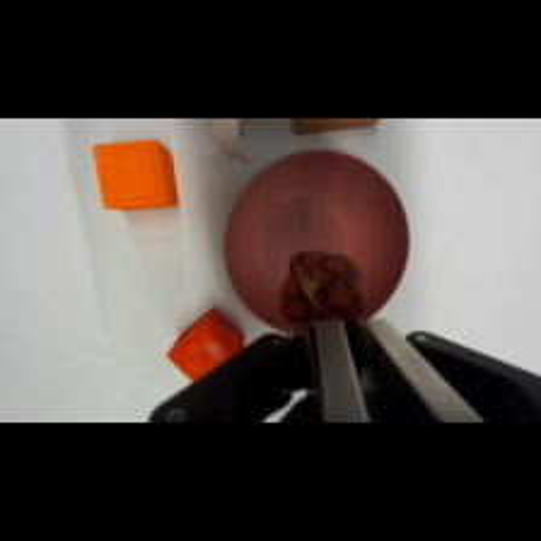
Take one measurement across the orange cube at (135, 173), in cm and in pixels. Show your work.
Physical size ≈ 5.6 cm
Opposite edges: (133, 144), (139, 209)
Size in the image = sqrt((139 - 133)^2 + (209 - 144)^2) = 65 px
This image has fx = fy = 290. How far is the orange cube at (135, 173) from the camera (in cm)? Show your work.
Depth = focal length * physical size / size in the image = 290 * 5.6 / 65 = 25.0 cm
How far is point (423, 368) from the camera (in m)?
0.09
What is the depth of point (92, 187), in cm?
30.5
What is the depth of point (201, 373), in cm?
29.7
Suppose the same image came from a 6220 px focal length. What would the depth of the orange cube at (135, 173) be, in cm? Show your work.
Depth = focal length * physical size / size in the image = 6220 * 5.6 / 65 = 535.9 cm
